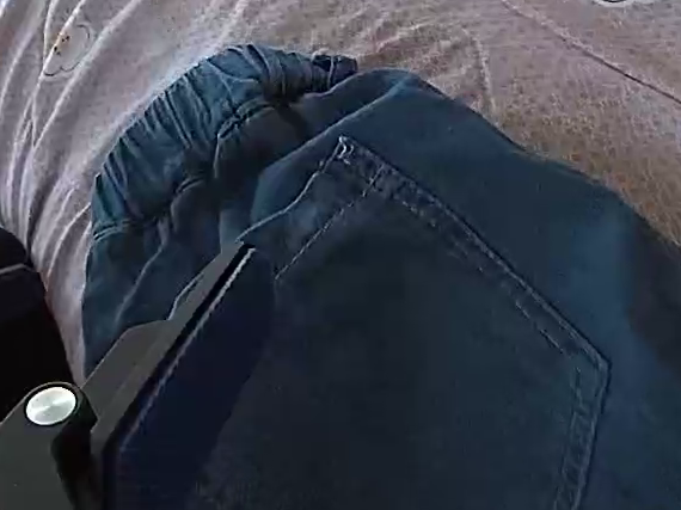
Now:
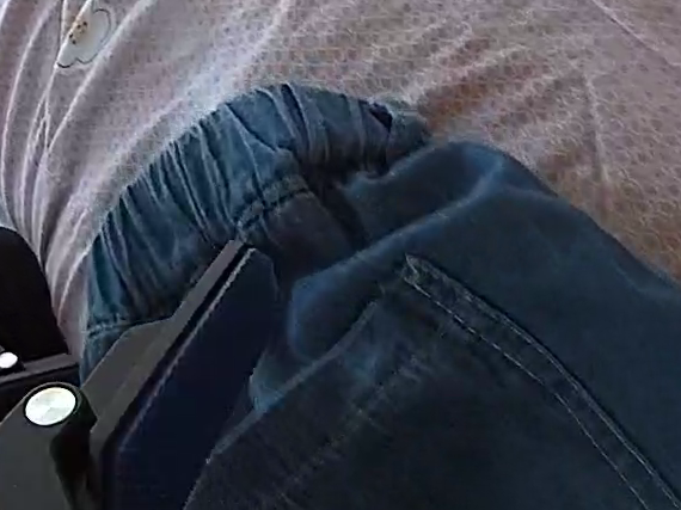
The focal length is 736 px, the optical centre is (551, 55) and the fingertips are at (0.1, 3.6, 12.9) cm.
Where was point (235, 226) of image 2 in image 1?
[215, 138]
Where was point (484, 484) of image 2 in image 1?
[400, 310]
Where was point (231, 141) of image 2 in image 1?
[210, 81]
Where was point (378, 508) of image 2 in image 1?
[314, 322]
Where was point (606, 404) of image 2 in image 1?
[492, 244]
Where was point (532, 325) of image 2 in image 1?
[433, 186]
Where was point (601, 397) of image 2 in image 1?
[488, 238]
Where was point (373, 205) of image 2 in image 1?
[317, 112]
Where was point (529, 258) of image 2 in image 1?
[429, 131]
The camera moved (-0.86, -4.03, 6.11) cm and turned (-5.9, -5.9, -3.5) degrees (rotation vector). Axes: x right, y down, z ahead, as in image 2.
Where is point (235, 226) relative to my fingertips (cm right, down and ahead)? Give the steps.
Match in image 1: (215, 138)
Lens distortion: large, but it mostly cancels out here
With the camera's turn undone = (215, 138) rotated by (5.9, 5.9, 3.5) degrees = (302, 43)
Shift in y = 43 - 226 = -183 px
Pixels from centre = 43 - 55 = -12 px
Depth = (focal length × move down - pixels from centre × move ahead) / shift = (736 × (-4.03) - (-12) × 6.11) / (-183) = (-2966.08 - (-73.32)) / (-183) = -2892.76 / (-183) = 15.8 cm
Right of the camera ≈ -7.4 cm
Down from the camera ≈ 4.0 cm
Offset = (right, down, depth) - fingertips = (-7.4, 4.0, 15.8) - (0.1, 3.6, 12.9) = (-7.5, 0.4, 2.9) cm
Would closing now pinch that exact spot? no
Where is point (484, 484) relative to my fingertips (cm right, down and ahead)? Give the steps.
Match in image 1: (400, 310)
Lens distortion: too large to triangulate
Depth ≈ 12.7 cm
Right of the camera ≈ -1.3 cm
Down from the camera ≈ 8.5 cm
Offset = (right, down, depth) - fingertips = (-1.3, 8.5, 12.7) - (0.1, 3.6, 12.9) = (-1.4, 4.9, -0.2) cm
Would closing now pinch that exact spot? no
